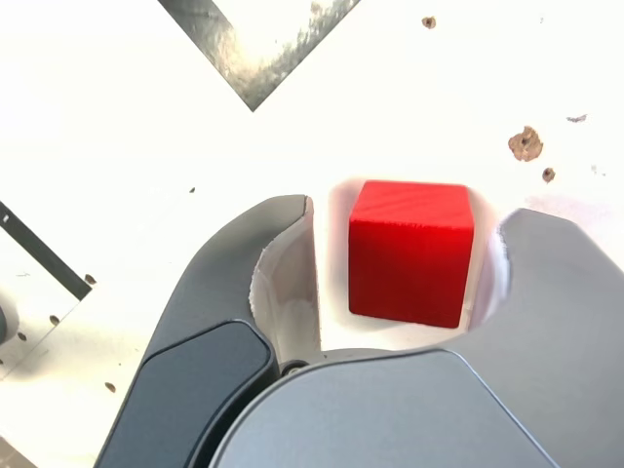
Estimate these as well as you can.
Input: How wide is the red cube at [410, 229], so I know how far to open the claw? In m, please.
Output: 0.038 metres
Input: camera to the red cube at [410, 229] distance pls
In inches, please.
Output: 4.7 inches
